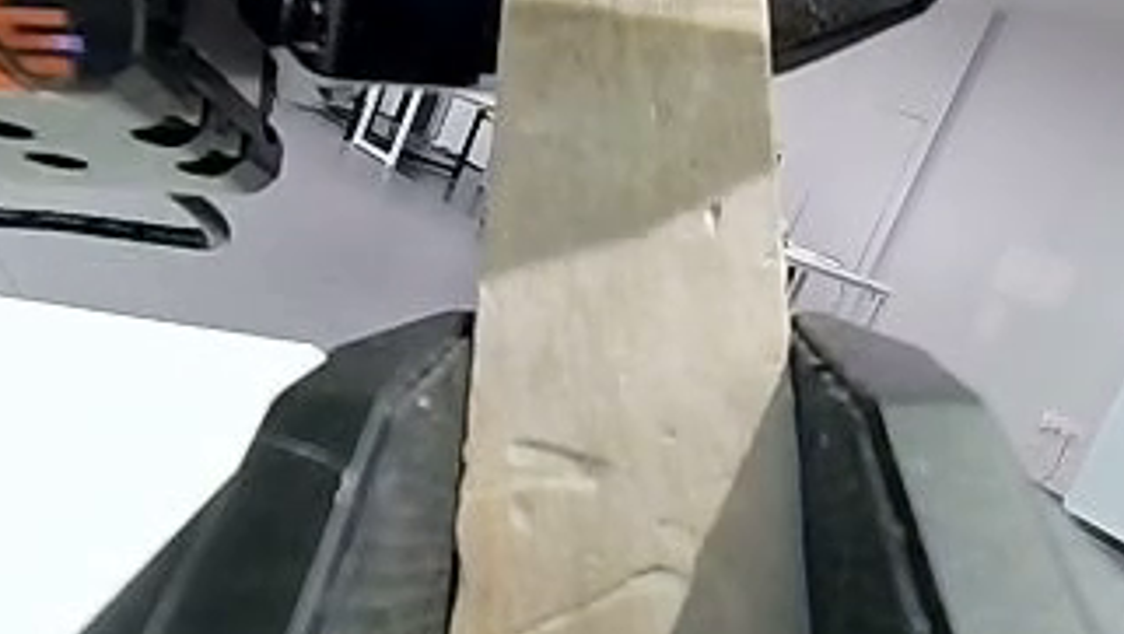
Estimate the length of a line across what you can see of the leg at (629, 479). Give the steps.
Physical span ≈ 2.7 cm
Edges: (463, 479), (796, 479)
Span in pixels = 796 − 463 = 333 px
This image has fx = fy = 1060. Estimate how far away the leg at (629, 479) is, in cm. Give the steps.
Depth = focal length × physical span ÷ span in pixels = 1060 × 2.7 ÷ 333 = 8.6 cm
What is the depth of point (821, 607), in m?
0.079
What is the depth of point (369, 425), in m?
0.073
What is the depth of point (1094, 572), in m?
0.065
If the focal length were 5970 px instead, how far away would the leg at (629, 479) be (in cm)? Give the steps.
Depth = focal length × physical span ÷ span in pixels = 5970 × 2.7 ÷ 333 = 48.4 cm
